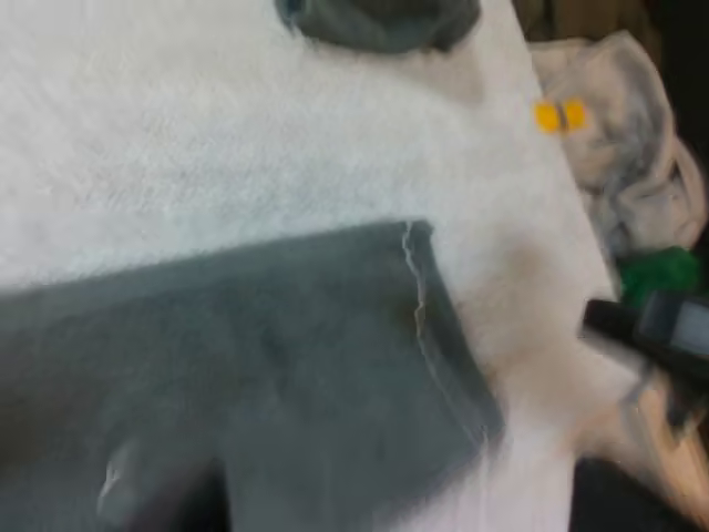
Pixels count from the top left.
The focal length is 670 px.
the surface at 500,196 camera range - 54.1 cm
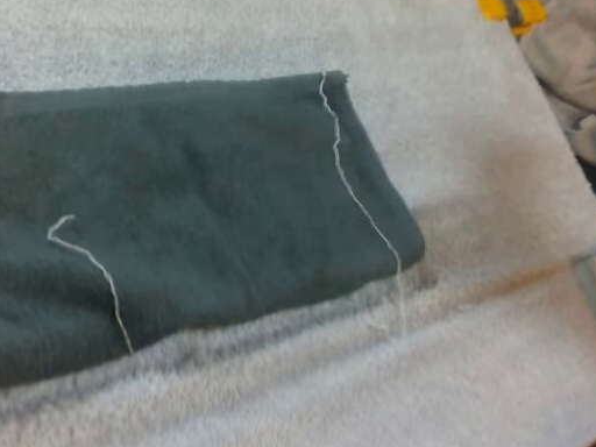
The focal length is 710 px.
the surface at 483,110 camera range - 61.4 cm
